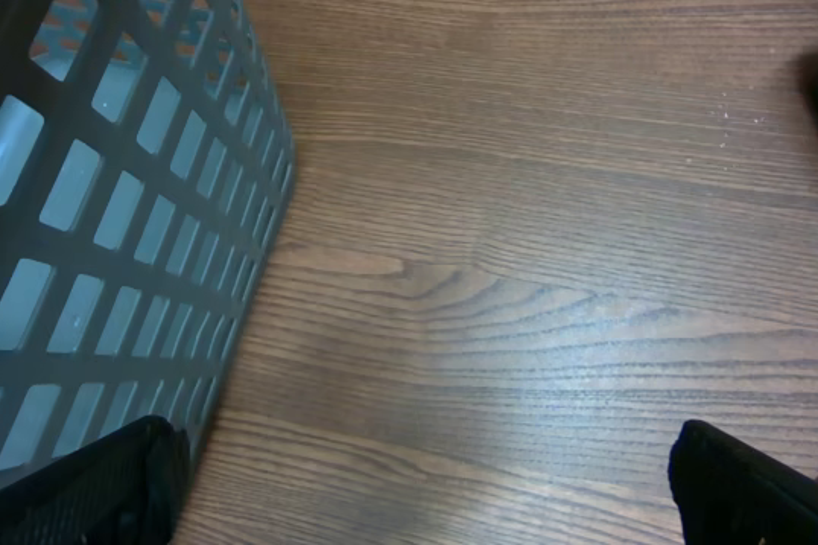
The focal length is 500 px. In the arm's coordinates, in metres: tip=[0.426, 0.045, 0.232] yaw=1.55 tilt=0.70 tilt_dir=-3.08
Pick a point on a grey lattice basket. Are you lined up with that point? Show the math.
Grey lattice basket: pixel (111, 148)
Spot straight below the gripper: (435, 411)
Gap right in the image ≈ -0.104 m
Gap up in the image ≈ 0.088 m
Image right, in the arm's axes = (cos(yaw), sin(yaw)) = (cos(1.55), sin(1.55)) = (0.021, 1.000)
Image up, in the arm's axes = (-sin(yaw), cos(yaw)) = (-1.000, 0.021)
Move = gap right × image right + gap up × image up = -0.104 × (0.021, 1.000) + 0.088 × (-1.000, 0.021) = (-0.090, -0.102) m
Target = tip + move = (0.426, 0.045) + (-0.090, -0.102) = (0.336, -0.057) m
Length of the move = √((-0.090)² + (-0.102)²) = 0.136 m
Lined up (within 0.02 m)? 0.136 ≥ 0.02, so no
